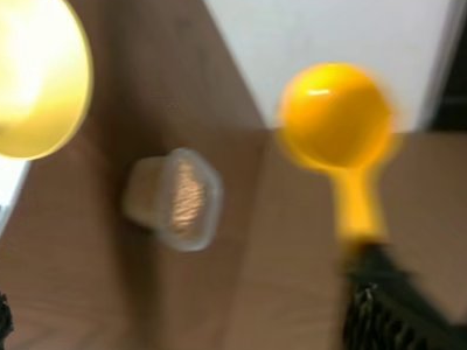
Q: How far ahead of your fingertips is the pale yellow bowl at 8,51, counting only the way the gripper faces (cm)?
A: Around 21.1 centimeters.
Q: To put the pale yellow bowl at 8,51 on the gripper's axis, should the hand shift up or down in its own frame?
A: Up.
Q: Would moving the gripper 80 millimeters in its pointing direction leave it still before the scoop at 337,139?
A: Yep.
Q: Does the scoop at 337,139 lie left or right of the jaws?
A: Right.
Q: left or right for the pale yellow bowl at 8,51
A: Left.
